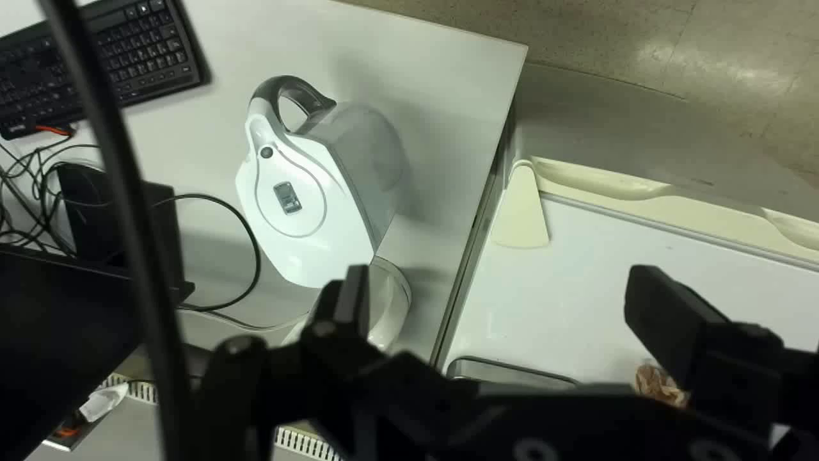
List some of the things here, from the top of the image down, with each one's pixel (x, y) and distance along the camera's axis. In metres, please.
- black keyboard: [146, 51], 0.738 m
- white mini fridge: [599, 178], 0.576 m
- black computer monitor: [66, 323], 0.628 m

